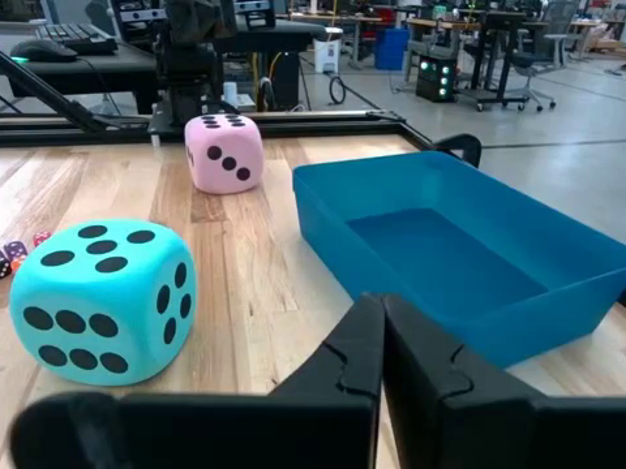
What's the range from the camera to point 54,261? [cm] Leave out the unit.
25.0
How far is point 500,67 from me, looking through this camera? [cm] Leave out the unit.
486.3
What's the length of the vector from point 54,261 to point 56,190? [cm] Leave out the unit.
32.2
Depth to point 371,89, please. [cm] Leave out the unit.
509.1
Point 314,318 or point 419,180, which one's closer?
point 314,318
